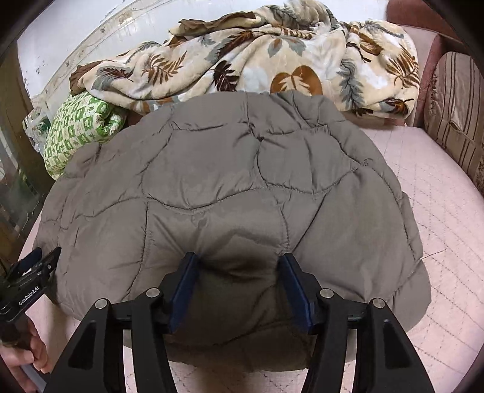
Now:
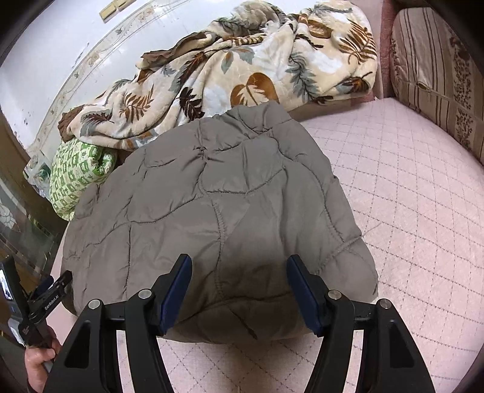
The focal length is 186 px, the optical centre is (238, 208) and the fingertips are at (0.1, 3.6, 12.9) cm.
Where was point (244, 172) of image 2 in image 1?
[311, 167]
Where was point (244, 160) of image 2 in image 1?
[308, 152]
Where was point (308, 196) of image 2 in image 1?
[386, 207]
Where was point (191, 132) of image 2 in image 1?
[236, 102]
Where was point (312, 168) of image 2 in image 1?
[385, 177]
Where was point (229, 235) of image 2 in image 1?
[295, 244]
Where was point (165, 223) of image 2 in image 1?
[208, 214]
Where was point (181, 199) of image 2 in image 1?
[234, 186]
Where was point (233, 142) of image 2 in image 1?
[286, 128]
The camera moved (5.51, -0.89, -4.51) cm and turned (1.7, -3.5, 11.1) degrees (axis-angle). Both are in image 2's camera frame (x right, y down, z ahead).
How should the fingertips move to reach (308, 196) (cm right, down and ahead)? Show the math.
Match in image 1: (386, 207)
Lens distortion: too large to triangulate
Depth ≈ 14.0 cm
Right of the camera ≈ 5.5 cm
Down from the camera ≈ -0.9 cm
Offset = (right, down, depth) - fingertips = (5.5, -0.9, 14.0) - (0.1, 3.6, 12.9) = (5.4, -4.5, 1.1) cm
Between the fingers? no
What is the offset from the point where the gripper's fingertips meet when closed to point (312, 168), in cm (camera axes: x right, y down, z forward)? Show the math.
Match in image 1: (385, 177)
Lens distortion: too large to triangulate
Depth ≈ 15.7 cm
Right of the camera ≈ 6.8 cm
Down from the camera ≈ -3.6 cm
Offset = (right, down, depth) - fingertips = (6.8, -3.6, 15.7) - (0.1, 3.6, 12.9) = (6.7, -7.2, 2.8) cm
Between the fingers? no
